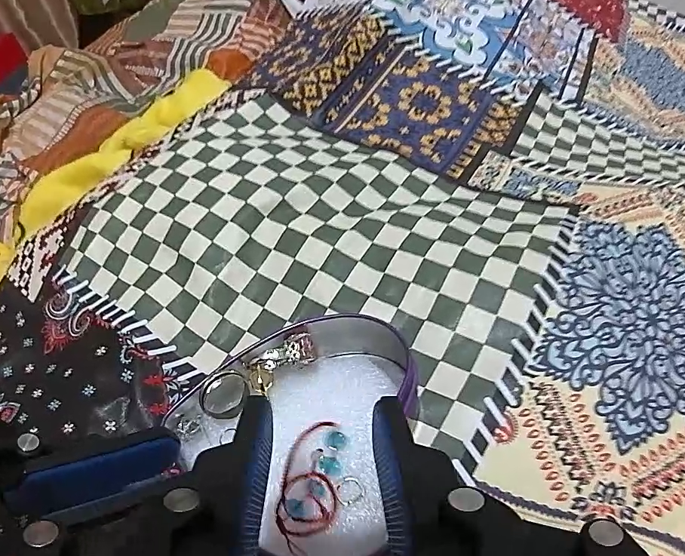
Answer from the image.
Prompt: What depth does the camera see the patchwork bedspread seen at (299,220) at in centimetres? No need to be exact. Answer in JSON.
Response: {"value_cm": 25}

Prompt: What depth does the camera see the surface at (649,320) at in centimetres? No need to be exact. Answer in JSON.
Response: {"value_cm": 19}

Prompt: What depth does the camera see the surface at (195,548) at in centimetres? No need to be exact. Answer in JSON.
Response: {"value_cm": 7}

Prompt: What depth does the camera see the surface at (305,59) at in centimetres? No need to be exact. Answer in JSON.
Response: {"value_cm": 37}

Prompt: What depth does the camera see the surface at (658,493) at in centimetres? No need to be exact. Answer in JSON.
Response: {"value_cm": 13}

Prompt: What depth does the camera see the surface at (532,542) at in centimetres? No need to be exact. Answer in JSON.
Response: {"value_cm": 7}

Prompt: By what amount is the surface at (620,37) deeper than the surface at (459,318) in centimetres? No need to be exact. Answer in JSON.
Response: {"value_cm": 22}

